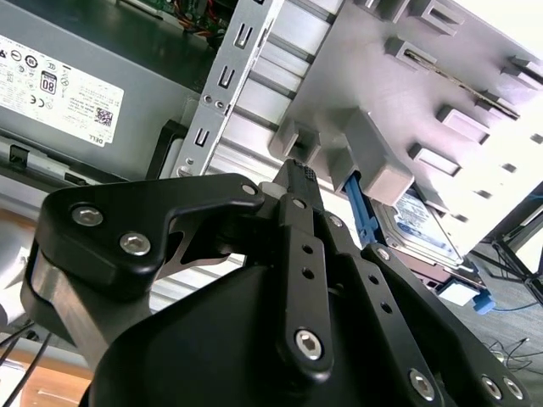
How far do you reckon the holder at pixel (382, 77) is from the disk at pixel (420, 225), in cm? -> around 14.9 cm
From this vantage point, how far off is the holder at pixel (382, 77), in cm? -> around 33.1 cm
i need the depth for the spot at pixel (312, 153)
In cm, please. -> around 33.6 cm
